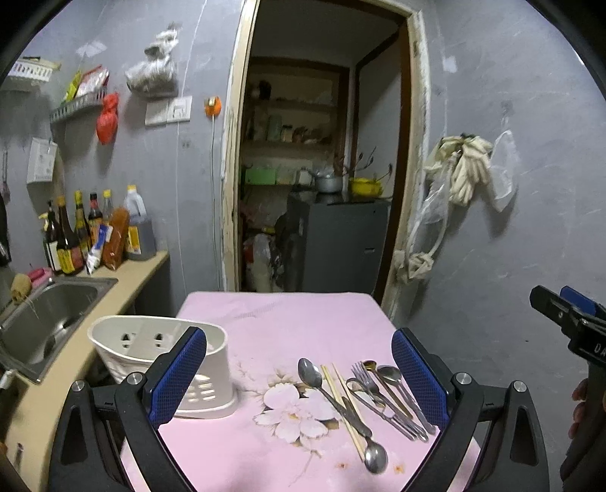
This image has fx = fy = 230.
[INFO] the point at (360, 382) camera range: 33 centimeters.
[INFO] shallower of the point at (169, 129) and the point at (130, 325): The point at (130, 325).
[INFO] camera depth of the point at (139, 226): 61 centimeters.
